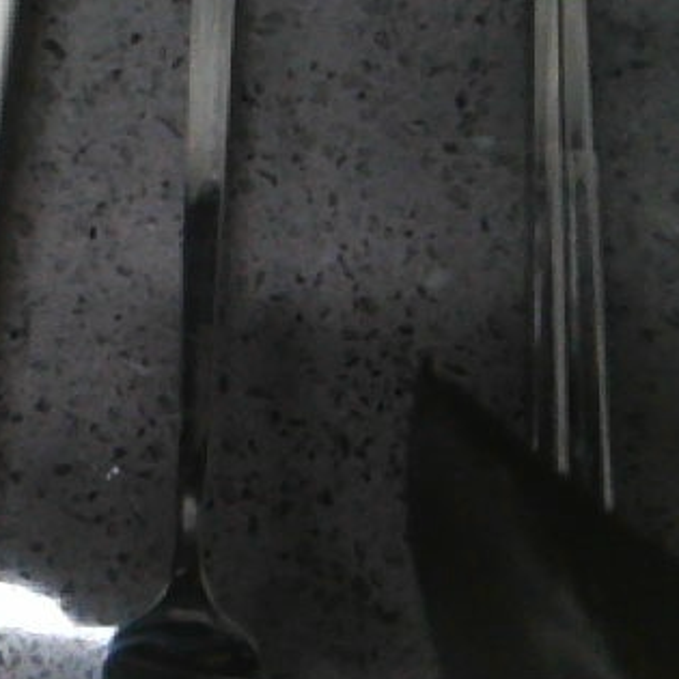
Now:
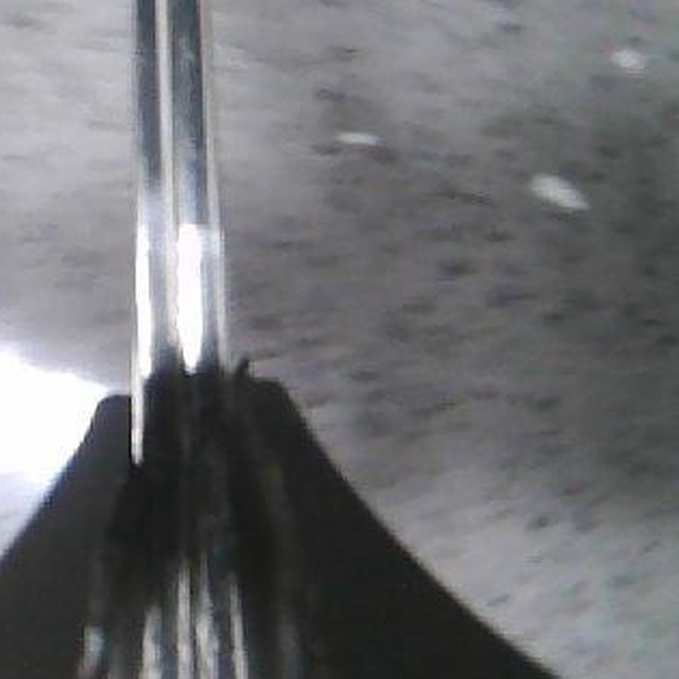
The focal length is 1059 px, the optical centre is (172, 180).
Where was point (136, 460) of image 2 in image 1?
on the gripper
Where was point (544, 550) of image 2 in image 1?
hidden
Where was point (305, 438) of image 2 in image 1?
on the gripper
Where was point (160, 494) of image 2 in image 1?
on the gripper
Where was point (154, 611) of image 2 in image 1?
on the gripper
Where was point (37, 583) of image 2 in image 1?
on the gripper
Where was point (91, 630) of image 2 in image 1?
on the gripper
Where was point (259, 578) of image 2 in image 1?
on the gripper
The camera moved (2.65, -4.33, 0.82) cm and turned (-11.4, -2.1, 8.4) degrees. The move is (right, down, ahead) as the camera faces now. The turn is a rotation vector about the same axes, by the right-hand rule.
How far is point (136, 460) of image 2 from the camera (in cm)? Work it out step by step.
Match in image 1: it moves with the camera, so can't triangulate
Depth by eye ≈ 9.6 cm
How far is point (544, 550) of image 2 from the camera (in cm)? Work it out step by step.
Match in image 1: hidden, so can't triangulate
Depth by eye ≈ 16.4 cm
